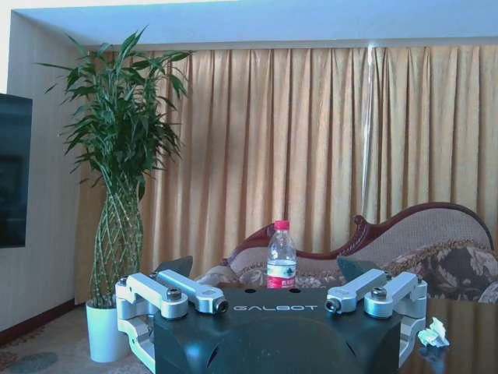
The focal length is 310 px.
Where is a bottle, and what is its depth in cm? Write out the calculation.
Position in the image: (280, 255)
Edges: (268, 253), (295, 255)
Size in the image = √((295 - 268)² + (255 - 253)²) = 27 px
Real size ≈ 5.8 cm
Distance = focal length × real size / size in the image = 310 × 5.8 / 27 = 66.6 cm
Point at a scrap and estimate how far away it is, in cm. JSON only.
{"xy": [433, 334], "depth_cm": 54.6}
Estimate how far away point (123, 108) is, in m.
1.931
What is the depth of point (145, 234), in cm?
271.2
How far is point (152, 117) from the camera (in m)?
2.127
